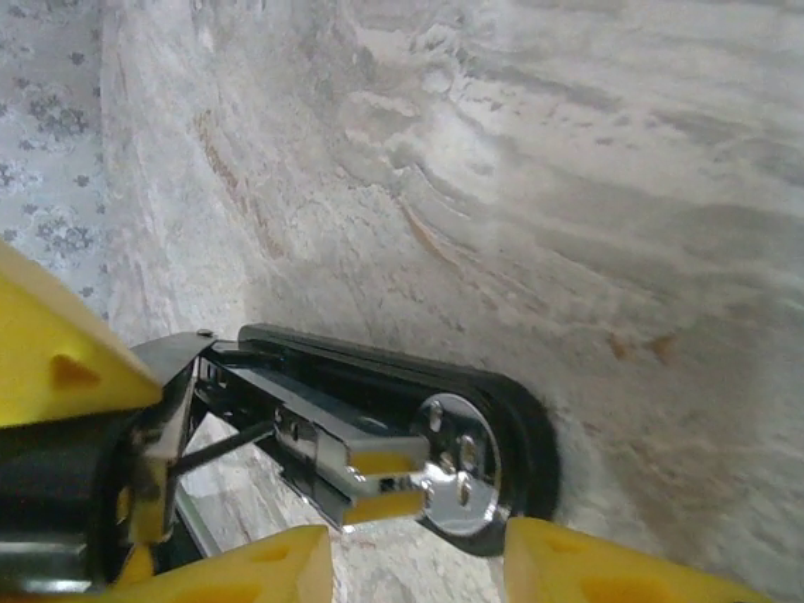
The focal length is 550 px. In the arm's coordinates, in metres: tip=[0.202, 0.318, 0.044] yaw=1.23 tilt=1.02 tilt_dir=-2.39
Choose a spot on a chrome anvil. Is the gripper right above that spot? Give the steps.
Chrome anvil: pixel (456, 461)
Where the gripper would land: (491, 526)
Offset right in the picture ≈ -0.009 m
Offset up in the picture ≈ 0.011 m
Picture right, in the arm's axes = (cos(yaw), sin(yaw)) = (cos(1.23), sin(1.23)) = (0.334, 0.942)
Picture up, in the arm's axes = (-sin(yaw), cos(yaw)) = (-0.942, 0.334)
Move = offset right · picture right + offset up · picture up = -0.009 · (0.334, 0.942) + 0.011 · (-0.942, 0.334) = (-0.013, -0.005) m
Goal = tip + move = (0.202, 0.318) + (-0.013, -0.005) = (0.189, 0.313) m
Distance to move = √((-0.013)² + (-0.005)²) = 0.014 m
Lined up (within 0.02 m)? 0.014 < 0.02, so yes
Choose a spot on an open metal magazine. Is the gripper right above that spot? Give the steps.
Open metal magazine: pixel (342, 455)
Where the gripper would land: (491, 526)
Offset right in the picture ≈ -0.022 m
Offset up in the picture ≈ 0.012 m
Picture right, in the arm's axes = (cos(yaw), sin(yaw)) = (cos(1.23), sin(1.23)) = (0.334, 0.942)
Picture up, in the arm's axes = (-sin(yaw), cos(yaw)) = (-0.942, 0.334)
Move = offset right · picture right + offset up · picture up = -0.022 · (0.334, 0.942) + 0.012 · (-0.942, 0.334) = (-0.019, -0.017) m
Goal = tip + move = (0.202, 0.318) + (-0.019, -0.017) = (0.183, 0.301) m
Distance to move = √((-0.019)² + (-0.017)²) = 0.025 m
Lined up (within 0.02 m)? 0.025 ≥ 0.02, so no
